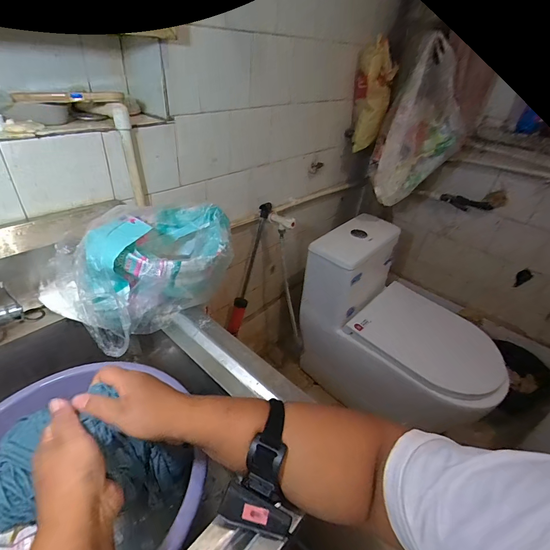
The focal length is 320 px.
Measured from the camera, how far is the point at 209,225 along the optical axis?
0.590 m

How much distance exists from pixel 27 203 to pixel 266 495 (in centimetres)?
57.6

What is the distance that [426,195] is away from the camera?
1.524m

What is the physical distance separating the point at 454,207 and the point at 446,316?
55.6 cm

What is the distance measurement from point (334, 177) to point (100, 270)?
1.039 m

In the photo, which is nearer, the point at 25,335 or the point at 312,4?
the point at 25,335

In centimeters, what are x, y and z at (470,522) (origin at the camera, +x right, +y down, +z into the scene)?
(14.2, 18.0, 23.0)

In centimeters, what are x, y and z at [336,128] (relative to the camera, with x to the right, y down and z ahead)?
(22.2, -53.0, 114.1)

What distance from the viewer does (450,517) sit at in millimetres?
242

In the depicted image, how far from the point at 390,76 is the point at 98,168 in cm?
102.3

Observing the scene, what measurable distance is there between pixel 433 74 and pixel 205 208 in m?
0.916

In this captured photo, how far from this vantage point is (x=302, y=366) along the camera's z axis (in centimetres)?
141.2

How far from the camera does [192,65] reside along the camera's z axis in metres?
0.647

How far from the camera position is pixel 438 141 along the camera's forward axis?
1.036 metres

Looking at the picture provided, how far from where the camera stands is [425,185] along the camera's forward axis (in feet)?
5.012

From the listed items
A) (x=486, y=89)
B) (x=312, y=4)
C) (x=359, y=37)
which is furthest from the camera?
(x=486, y=89)

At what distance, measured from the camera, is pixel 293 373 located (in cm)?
150.1

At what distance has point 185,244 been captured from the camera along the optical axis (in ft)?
2.103

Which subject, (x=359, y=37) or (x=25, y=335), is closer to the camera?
(x=25, y=335)

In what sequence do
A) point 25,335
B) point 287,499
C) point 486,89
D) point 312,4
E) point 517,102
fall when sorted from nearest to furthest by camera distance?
point 287,499
point 25,335
point 312,4
point 517,102
point 486,89

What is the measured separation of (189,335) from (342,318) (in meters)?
0.664

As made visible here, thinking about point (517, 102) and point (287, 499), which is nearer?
point (287, 499)

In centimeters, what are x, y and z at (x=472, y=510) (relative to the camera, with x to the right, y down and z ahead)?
(14.4, 17.2, 23.1)
